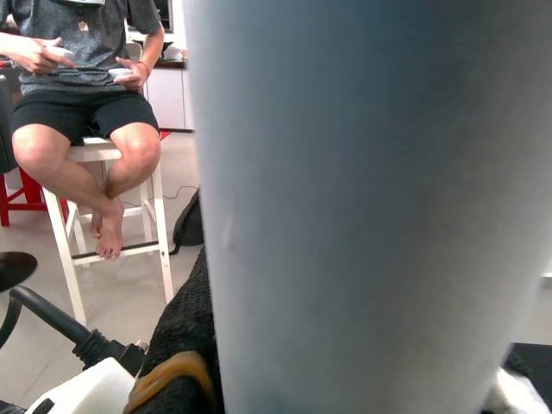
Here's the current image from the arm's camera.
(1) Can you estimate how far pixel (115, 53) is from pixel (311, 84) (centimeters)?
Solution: 122.7 cm
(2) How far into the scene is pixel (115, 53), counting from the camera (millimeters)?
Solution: 1060 mm
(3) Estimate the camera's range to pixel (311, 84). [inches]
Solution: 1.6 in
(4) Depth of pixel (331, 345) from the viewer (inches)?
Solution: 2.1 in
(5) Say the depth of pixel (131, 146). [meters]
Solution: 0.998 m
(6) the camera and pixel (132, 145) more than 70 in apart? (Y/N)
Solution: N
